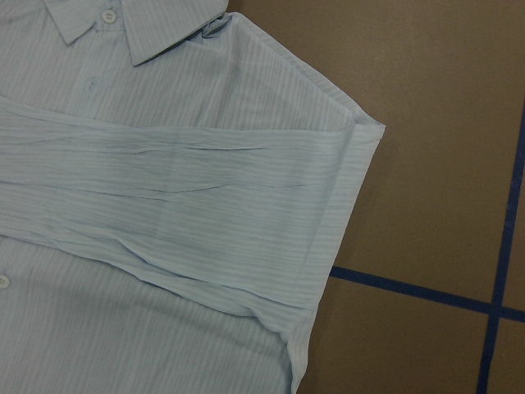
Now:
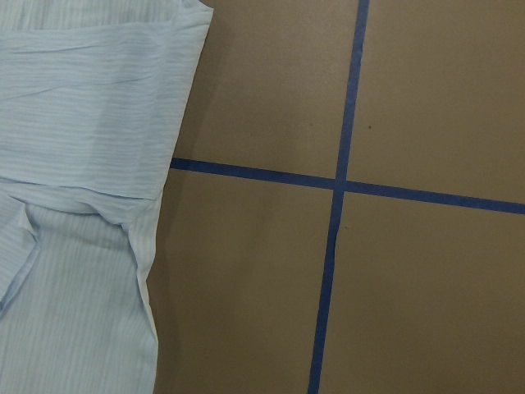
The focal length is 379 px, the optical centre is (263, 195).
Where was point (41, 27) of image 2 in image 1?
[216, 125]
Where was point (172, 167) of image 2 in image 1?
[330, 275]
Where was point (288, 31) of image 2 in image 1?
[450, 150]
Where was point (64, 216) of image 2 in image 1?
[221, 316]
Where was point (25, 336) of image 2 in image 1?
out of view
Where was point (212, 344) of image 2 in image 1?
out of view
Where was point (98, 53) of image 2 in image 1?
[268, 156]
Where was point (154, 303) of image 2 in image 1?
out of view
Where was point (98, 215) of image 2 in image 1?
[255, 318]
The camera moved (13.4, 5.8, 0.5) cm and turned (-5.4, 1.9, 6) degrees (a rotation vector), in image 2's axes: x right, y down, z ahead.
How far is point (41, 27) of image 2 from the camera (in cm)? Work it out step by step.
Same point in image 1: (216, 125)
Lens distortion: small
Corrected for the turn = (216, 125) rotated by (5.4, -1.9, -6) degrees = (193, 93)
Disparity in x = 193 - 41 = 152 px
Pixels from centre = 193 - 263 = -70 px
Depth = (focal length · move right - pixels from centre · move ahead) / disparity = (379 · 13.4 - (-70) · 0.5) / 152 = (5078.6 - (-35)) / 152 = 5113.6 / 152 = 33.6 cm
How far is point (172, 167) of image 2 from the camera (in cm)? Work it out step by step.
Same point in image 1: (330, 275)
Lens distortion: small
Corrected for the turn = (330, 275) rotated by (5.4, -1.9, -6) degrees = (322, 231)
Disparity in x = 322 - 172 = 150 px
Pixels from centre = 322 - 263 = 59 px
Depth = (focal length · move right - pixels from centre · move ahead) / disparity = (379 · 13.4 - 59 · 0.5) / 150 = (5078.6 - 29.5) / 150 = 5049.1 / 150 = 33.7 cm
